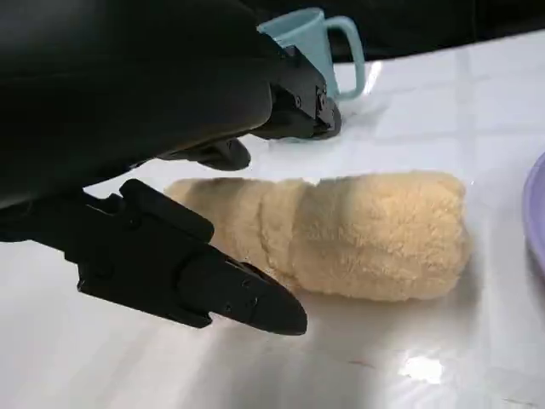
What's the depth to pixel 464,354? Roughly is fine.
That's 0.14 m.
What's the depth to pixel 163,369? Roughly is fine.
That's 0.19 m.
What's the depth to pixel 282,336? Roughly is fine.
That's 0.18 m.
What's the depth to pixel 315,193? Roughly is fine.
That's 0.16 m.
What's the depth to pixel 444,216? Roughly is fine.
That's 0.13 m.
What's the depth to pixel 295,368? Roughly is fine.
That's 0.17 m.
